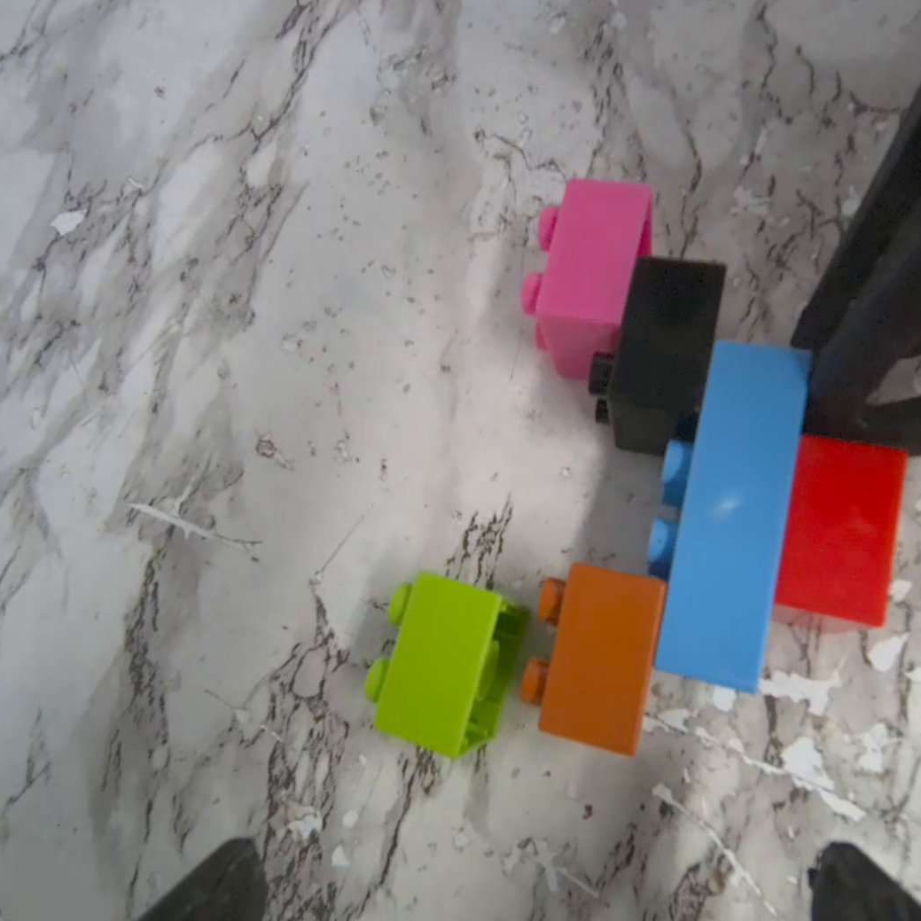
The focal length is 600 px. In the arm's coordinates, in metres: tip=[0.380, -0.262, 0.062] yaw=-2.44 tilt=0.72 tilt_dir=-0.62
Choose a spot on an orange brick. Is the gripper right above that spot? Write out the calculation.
Orange brick: at (589, 688)
Going straight down, the gripper lands at: (574, 802)
Offset right in the picture ~ 0.008 m
Offset up in the picture ~ 0.026 m
Picture right, in the arm's axes = (cos(yaw), sin(yaw)) = (cos(-2.44), sin(-2.44)) = (-0.764, -0.645)
Picture up, in the arm's axes = (-sin(yaw), cos(yaw)) = (0.645, -0.764)
Move = offset right * picture right + offset up * picture up = 0.008 * (-0.764, -0.645) + 0.026 * (0.645, -0.764) = (0.011, -0.025) m
Target = tip + move = (0.380, -0.262) + (0.011, -0.025) = (0.391, -0.287) m
Length of the move = sqrt(0.011**2 + (-0.025)**2) = 0.027 m
Lined up (within 0.02 m)? 0.027 >= 0.02, so no
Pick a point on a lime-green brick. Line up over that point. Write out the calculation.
Lime-green brick: at (442, 681)
Going straight down, the gripper lands at: (574, 802)
Offset right in the picture ~ -0.022 m
Offset up in the picture ~ 0.027 m
Picture right, in the arm's axes = (cos(yaw), sin(yaw)) = (cos(-2.44), sin(-2.44)) = (-0.764, -0.645)
Picture up, in the arm's axes = (-sin(yaw), cos(yaw)) = (0.645, -0.764)
Move = offset right * picture right + offset up * picture up = -0.022 * (-0.764, -0.645) + 0.027 * (0.645, -0.764) = (0.034, -0.006) m
Target = tip + move = (0.380, -0.262) + (0.034, -0.006) = (0.414, -0.268) m
Length of the move = sqrt(0.034**2 + (-0.006)**2) = 0.035 m
Lined up before the move (within 0.02 m)? 0.035 >= 0.02, so no
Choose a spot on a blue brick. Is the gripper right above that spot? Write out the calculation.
Blue brick: at (726, 536)
Going straight down, the gripper lands at: (574, 802)
Offset right in the picture ~ 0.035 m
Offset up in the picture ~ 0.052 m
Picture right, in the arm's axes = (cos(yaw), sin(yaw)) = (cos(-2.44), sin(-2.44)) = (-0.764, -0.645)
Picture up, in the arm's axes = (-sin(yaw), cos(yaw)) = (0.645, -0.764)
Move = offset right * picture right + offset up * picture up = 0.035 * (-0.764, -0.645) + 0.052 * (0.645, -0.764) = (0.007, -0.062) m
Target = tip + move = (0.380, -0.262) + (0.007, -0.062) = (0.387, -0.324) m
Length of the move = sqrt(0.007**2 + (-0.062)**2) = 0.062 m
Lined up (within 0.02 m)? 0.062 >= 0.02, so no
